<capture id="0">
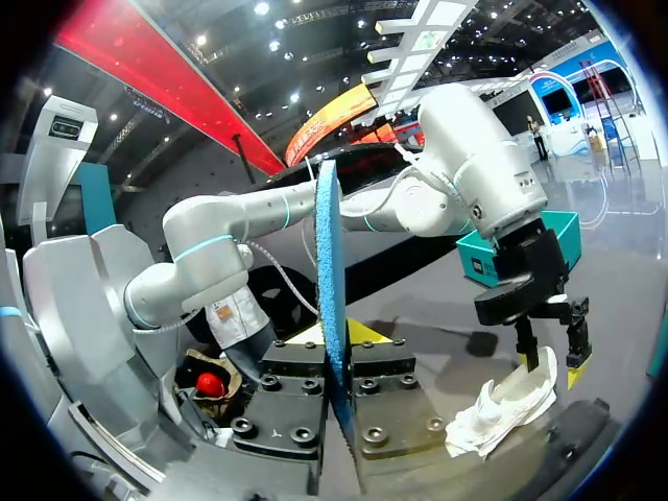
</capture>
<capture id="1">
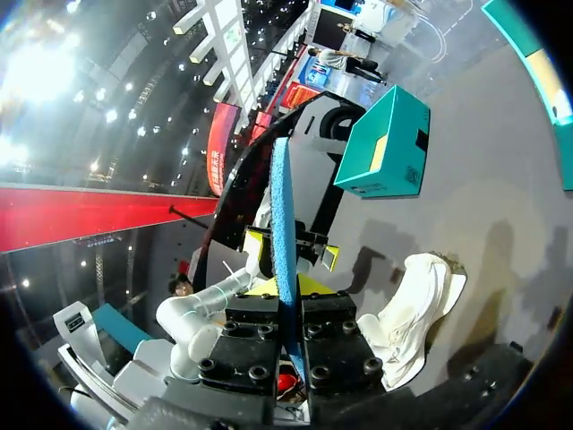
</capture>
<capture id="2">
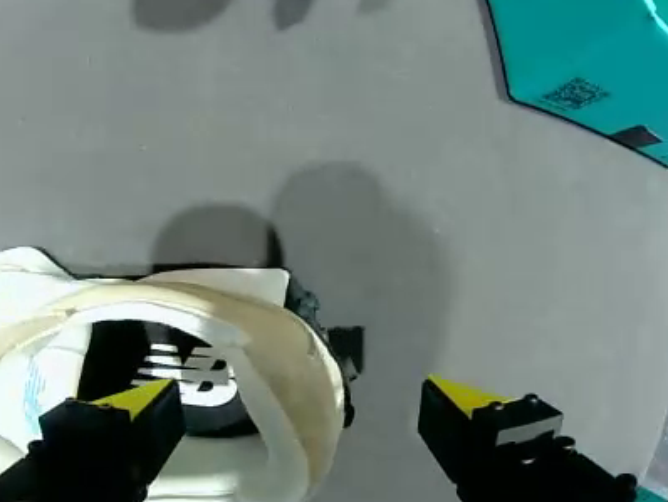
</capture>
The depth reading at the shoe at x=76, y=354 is 0.1 m.
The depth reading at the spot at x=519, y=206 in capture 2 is 0.2 m.
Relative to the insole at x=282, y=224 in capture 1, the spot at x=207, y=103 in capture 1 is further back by 6.0 m.
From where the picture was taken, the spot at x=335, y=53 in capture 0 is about 4.6 m away.
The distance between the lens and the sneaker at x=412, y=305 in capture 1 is 0.2 m.
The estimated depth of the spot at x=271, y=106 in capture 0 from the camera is 5.7 m.
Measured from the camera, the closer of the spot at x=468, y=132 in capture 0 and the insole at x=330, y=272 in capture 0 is the insole at x=330, y=272 in capture 0.
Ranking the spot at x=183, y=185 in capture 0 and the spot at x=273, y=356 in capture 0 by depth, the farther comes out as the spot at x=183, y=185 in capture 0.
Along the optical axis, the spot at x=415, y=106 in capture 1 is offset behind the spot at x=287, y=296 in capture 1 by 0.3 m.
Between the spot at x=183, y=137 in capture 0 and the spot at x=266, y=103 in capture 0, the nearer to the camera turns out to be the spot at x=183, y=137 in capture 0.
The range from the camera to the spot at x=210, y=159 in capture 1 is 6.6 m.
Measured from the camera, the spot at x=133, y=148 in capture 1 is 3.9 m away.
